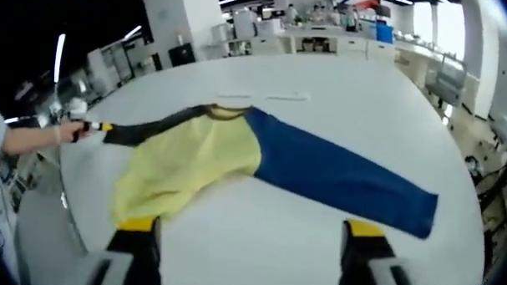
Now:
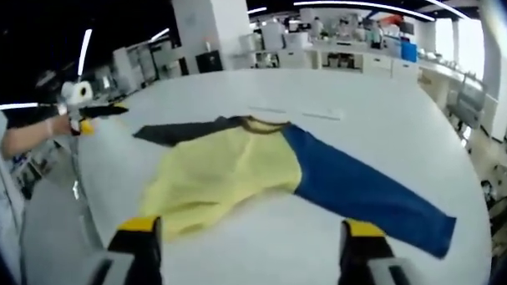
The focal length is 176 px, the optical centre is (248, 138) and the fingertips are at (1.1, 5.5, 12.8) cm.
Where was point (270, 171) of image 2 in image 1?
[231, 156]
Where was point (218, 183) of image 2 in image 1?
[181, 172]
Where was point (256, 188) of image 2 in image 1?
[217, 174]
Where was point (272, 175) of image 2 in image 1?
[233, 159]
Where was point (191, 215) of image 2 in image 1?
[155, 205]
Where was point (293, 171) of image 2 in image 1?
[253, 154]
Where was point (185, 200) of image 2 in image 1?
[150, 192]
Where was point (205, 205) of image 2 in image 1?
[167, 194]
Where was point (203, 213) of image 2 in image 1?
[166, 202]
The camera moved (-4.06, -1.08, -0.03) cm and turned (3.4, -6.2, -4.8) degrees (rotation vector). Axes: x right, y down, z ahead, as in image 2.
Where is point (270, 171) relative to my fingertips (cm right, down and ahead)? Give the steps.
Match in image 1: (231, 156)
Lens distortion: small
Corrected for the turn = (231, 156) rotated by (-3.4, 6.2, 4.8) degrees = (248, 166)
Parallax in x = 248 − 270 = -22 px
Pixels from centre = 248 − 248 = 0 px
Depth = (focal length × move right − pixels from centre × move ahead) ÷ parallax = (176 × (-4.06) − 0 × (-0.03)) ÷ (-22) = (-714.56 − 0) ÷ (-22) = -714.56 ÷ (-22) = 32.5 cm
Right of the camera ≈ 4.0 cm
Down from the camera ≈ 6.3 cm
From the fingertips = (right, down, depth) − fingertips = (4.0, 6.3, 32.5) − (1.1, 5.5, 12.8) = (2.9, 0.8, 19.7) cm
Between the fingers? no
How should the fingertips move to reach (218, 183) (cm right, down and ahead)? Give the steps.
Match in image 1: (181, 172)
Lens distortion: too large to triangulate
Depth ≈ 30.1 cm
Right of the camera ≈ -5.4 cm
Down from the camera ≈ 8.0 cm
From the fingertips = (right, down, depth) − fingertips = (-5.4, 8.0, 30.1) − (1.1, 5.5, 12.8) = (-6.5, 2.5, 17.3) cm
Between the fingers? no
